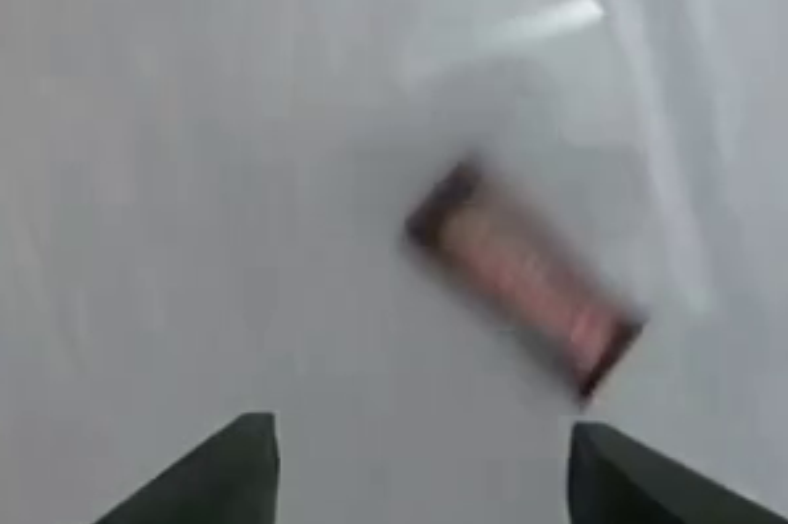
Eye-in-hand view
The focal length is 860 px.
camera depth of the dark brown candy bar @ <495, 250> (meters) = 0.28
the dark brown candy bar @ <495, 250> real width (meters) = 0.03
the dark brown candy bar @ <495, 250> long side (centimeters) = 8
